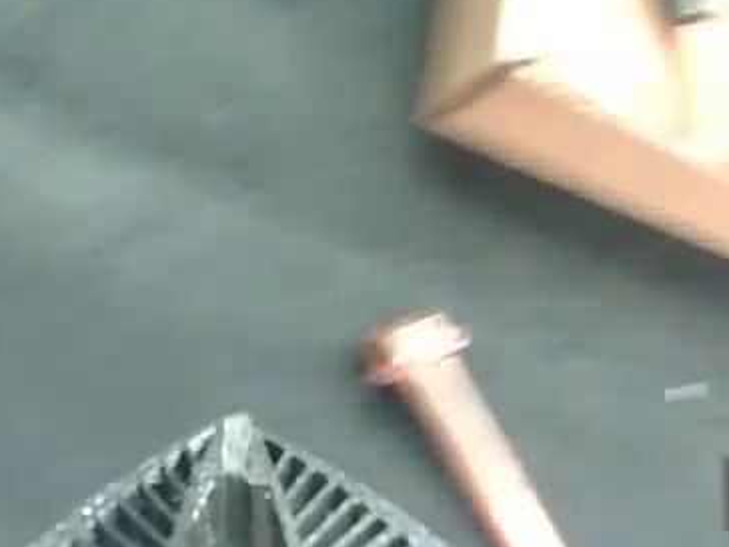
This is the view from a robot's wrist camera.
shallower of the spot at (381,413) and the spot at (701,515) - the spot at (381,413)
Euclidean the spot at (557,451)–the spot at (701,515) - 0.047 m
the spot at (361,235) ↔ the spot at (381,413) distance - 0.040 m
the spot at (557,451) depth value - 0.215 m
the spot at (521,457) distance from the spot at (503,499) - 0.013 m
